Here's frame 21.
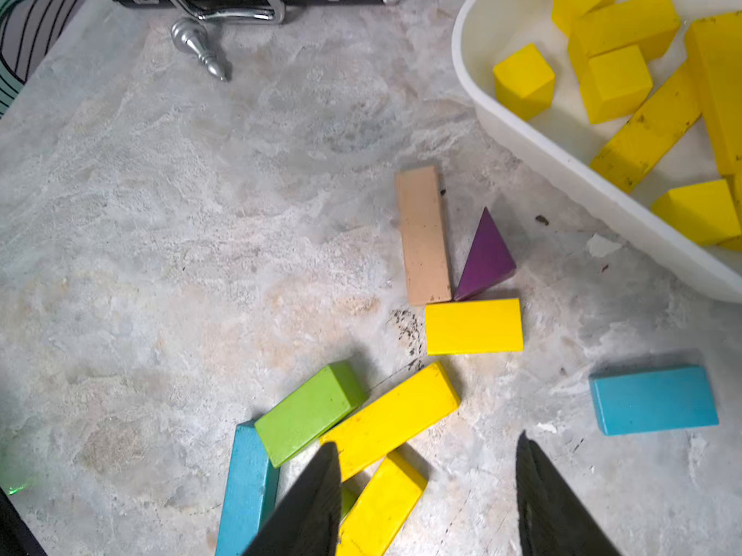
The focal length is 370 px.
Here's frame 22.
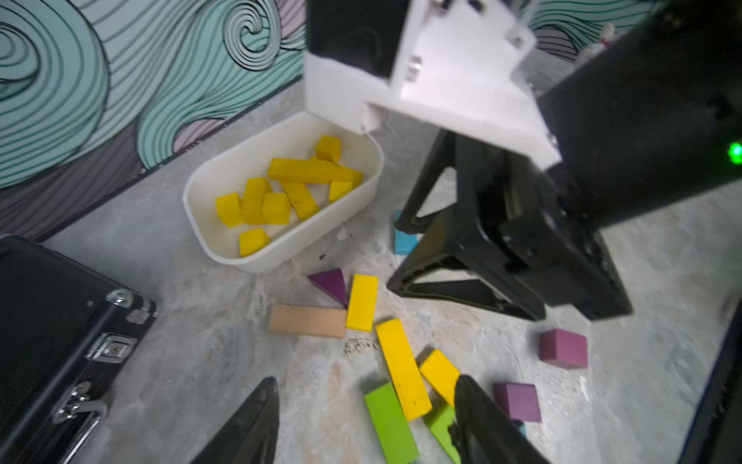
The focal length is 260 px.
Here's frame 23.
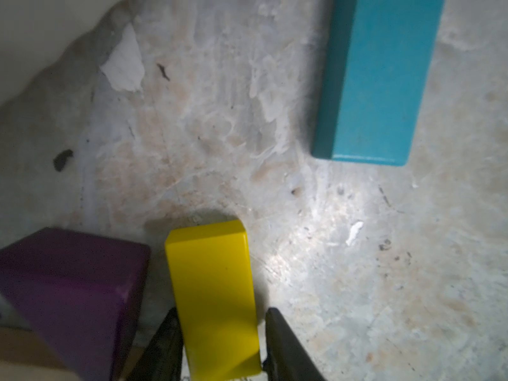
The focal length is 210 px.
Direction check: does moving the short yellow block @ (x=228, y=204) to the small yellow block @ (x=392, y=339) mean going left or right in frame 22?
right
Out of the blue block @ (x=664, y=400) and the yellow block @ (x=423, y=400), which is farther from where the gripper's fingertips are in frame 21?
blue block
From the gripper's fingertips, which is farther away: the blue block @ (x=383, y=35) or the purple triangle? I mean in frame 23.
blue block
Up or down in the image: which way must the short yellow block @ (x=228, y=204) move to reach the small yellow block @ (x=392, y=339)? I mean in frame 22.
down
